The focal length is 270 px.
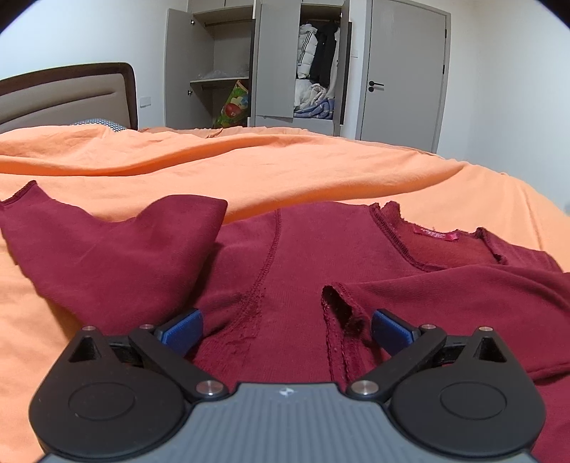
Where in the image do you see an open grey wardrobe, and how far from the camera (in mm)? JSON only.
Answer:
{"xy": [256, 64], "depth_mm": 2002}

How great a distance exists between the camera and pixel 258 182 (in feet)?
1.035

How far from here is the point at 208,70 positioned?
2.652m

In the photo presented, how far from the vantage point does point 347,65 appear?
6.074 ft

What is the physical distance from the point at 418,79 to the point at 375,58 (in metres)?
0.480

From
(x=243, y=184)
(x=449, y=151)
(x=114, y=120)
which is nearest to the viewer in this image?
(x=243, y=184)

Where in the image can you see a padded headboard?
(67, 96)

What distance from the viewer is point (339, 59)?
81.39 inches

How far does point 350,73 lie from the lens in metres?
2.122

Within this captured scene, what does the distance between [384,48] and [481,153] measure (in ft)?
4.556

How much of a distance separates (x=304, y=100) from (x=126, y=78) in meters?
1.687

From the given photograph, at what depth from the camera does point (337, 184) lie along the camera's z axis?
31.0 centimetres

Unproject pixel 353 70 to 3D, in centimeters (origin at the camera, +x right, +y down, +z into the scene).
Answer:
(63.7, -172.0, 210.0)

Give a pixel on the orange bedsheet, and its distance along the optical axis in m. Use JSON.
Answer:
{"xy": [249, 171], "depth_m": 0.366}

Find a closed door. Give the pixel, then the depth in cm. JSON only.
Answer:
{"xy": [406, 75], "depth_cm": 200.2}

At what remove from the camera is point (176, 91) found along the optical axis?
2258 millimetres

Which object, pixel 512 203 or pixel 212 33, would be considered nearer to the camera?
pixel 512 203

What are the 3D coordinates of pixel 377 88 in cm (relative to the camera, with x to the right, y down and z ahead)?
(87.7, -156.2, 214.9)

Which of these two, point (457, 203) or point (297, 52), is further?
point (297, 52)

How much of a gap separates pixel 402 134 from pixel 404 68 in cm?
70.4

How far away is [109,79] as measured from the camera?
1214 millimetres
